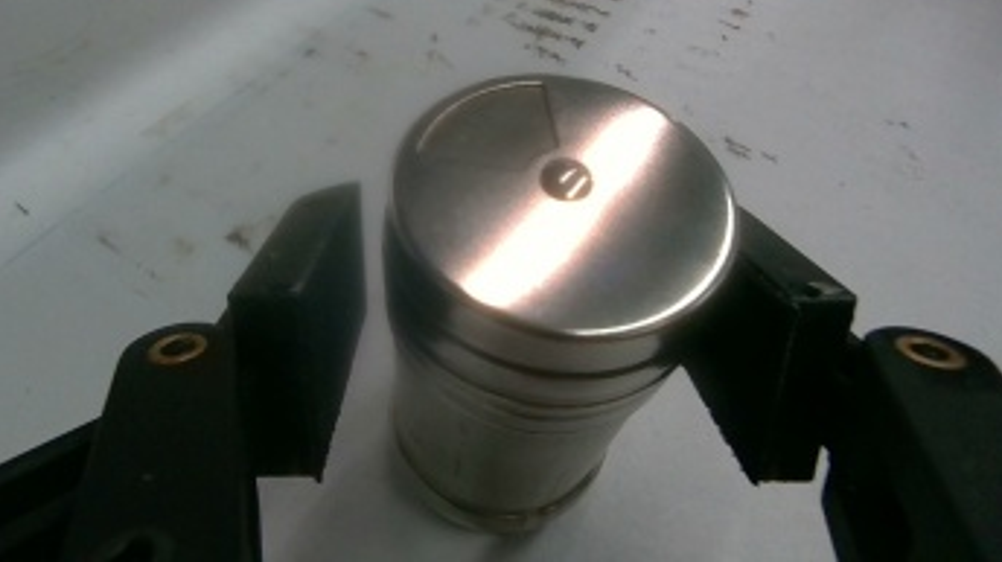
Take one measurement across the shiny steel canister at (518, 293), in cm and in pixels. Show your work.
Actual span ≈ 3.6 cm
Edge pixels: (389, 222), (665, 374)
Span in pixels = sqrt((665 - 389)^2 + (374 - 222)^2) = 315 px
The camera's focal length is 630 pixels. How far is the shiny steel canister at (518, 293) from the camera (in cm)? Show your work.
Distance from the camera = focal length * actual span / span in pixels = 630 * 3.6 / 315 = 7.2 cm
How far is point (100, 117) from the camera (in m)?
0.18
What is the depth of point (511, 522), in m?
0.10
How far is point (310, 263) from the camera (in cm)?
7.6
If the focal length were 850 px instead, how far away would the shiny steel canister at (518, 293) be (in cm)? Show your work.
Distance from the camera = focal length * actual span / span in pixels = 850 * 3.6 / 315 = 9.7 cm
